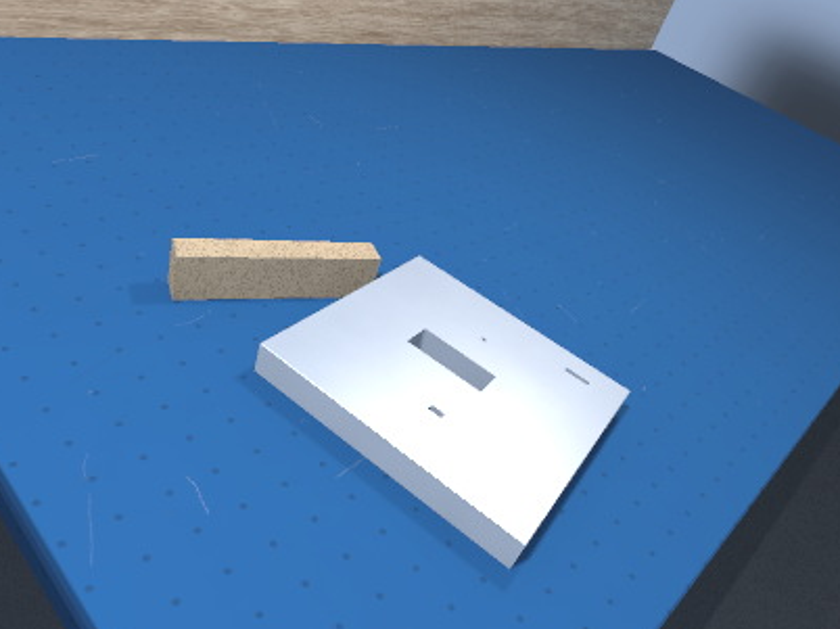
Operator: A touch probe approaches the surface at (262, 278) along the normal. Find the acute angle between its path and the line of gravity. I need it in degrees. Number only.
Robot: 90
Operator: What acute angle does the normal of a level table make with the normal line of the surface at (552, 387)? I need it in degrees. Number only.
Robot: 0
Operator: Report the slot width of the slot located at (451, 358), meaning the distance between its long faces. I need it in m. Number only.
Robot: 0.025
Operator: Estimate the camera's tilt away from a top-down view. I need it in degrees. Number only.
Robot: 55
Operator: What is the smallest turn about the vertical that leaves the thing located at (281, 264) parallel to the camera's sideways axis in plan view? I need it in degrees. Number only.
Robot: 24
